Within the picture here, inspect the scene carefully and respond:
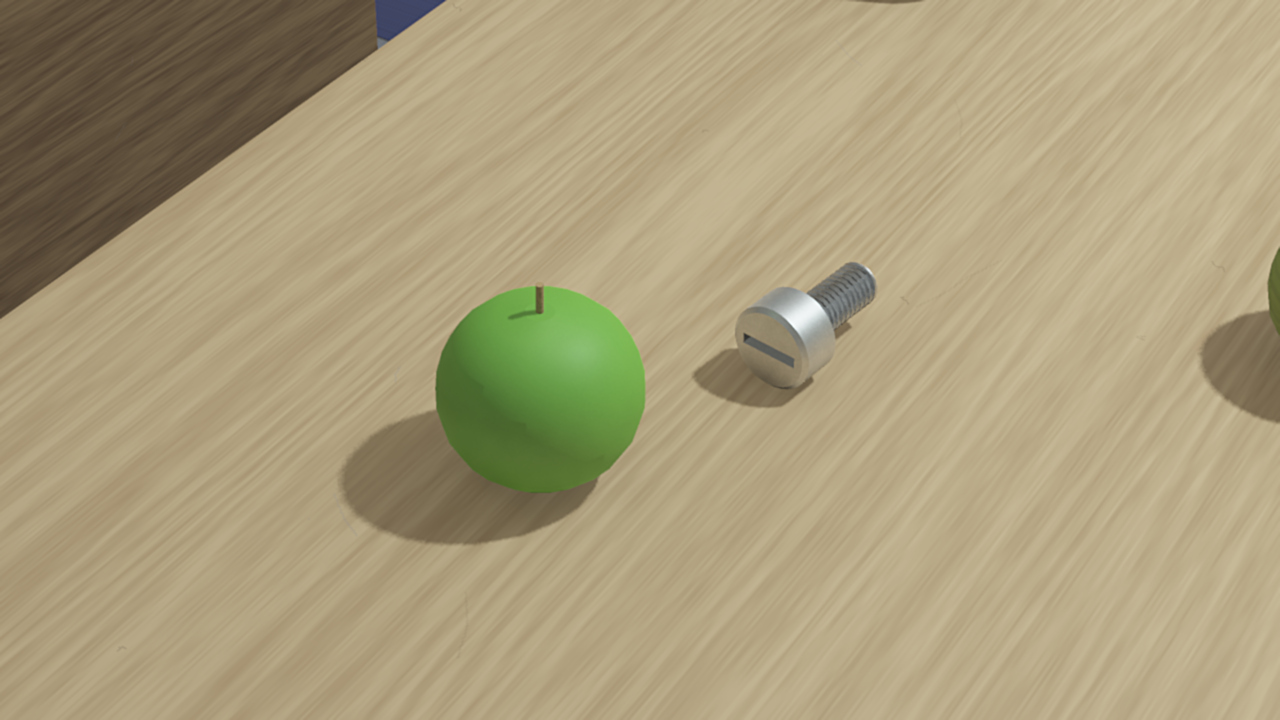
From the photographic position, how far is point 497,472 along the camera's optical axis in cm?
72.4

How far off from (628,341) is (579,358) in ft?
0.078

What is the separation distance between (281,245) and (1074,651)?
32.0 centimetres

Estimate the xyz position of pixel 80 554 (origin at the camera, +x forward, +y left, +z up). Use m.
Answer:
(0.722, 0.168, -0.058)

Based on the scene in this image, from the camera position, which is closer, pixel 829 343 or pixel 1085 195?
pixel 829 343

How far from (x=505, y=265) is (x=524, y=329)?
0.422 ft

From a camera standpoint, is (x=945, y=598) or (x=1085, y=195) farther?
(x=1085, y=195)

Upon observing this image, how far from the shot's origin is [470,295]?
828 mm

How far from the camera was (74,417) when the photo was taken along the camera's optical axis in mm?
773

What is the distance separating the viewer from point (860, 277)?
0.803 m

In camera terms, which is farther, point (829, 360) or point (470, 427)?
point (829, 360)

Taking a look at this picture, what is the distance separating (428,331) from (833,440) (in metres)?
0.144

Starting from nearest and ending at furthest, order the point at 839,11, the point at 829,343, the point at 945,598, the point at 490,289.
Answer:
1. the point at 945,598
2. the point at 829,343
3. the point at 490,289
4. the point at 839,11

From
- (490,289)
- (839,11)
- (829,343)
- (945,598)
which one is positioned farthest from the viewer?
(839,11)

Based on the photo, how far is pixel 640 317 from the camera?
0.820 metres

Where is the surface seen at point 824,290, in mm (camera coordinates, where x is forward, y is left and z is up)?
(797, -61, 23)

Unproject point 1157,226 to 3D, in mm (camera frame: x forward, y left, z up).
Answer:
(868, -187, 48)

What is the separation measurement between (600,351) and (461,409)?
0.148 ft

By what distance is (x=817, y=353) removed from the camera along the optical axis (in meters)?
0.776

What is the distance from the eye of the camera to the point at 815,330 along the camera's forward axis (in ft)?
2.543

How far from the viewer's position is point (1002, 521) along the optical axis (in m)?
0.741

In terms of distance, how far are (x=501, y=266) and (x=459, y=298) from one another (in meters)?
0.023

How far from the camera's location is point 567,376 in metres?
0.710
